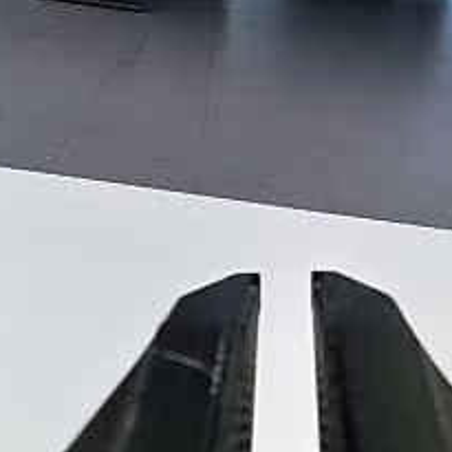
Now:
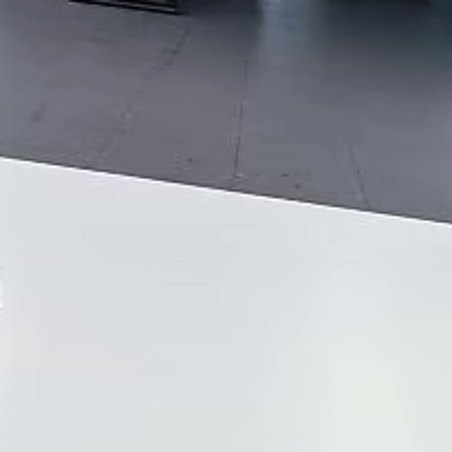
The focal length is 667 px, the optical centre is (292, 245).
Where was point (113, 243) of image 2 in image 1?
[57, 246]
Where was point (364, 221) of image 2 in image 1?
[313, 222]
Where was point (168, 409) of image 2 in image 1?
hidden
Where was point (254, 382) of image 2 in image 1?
hidden
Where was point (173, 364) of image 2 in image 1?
[112, 367]
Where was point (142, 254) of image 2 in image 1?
[86, 257]
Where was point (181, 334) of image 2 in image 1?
[122, 336]
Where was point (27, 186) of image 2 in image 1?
out of view
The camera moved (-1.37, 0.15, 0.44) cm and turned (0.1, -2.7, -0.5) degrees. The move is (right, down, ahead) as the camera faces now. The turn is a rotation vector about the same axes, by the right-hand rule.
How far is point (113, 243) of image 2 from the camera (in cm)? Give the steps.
In image 1: (57, 246)
Lens distortion: small
Corrected for the turn = (57, 246) rotated by (-0.1, 2.7, 0.5) degrees = (92, 245)
Disparity in x = 92 - 113 = -21 px
Pixels from centre = 92 - 292 = -200 px
Depth = (focal length · move right - pixels from centre · move ahead) / disparity = (667 · (-1.37) - (-200) · 0.44) / (-21) = (-913.79 - (-88)) / (-21) = -825.79 / (-21) = 39.3 cm
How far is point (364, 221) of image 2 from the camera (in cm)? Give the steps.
In image 1: (313, 222)
Lens distortion: small
Corrected for the turn = (313, 222) rotated by (-0.1, 2.7, 0.5) degrees = (345, 223)
Disparity in x = 345 - 364 = -19 px
Pixels from centre = 345 - 292 = 53 px
Depth = (focal length · move right - pixels from centre · move ahead) / disparity = (667 · (-1.37) - 53 · 0.44) / (-19) = (-913.79 - 23.32) / (-19) = -937.11 / (-19) = 49.3 cm
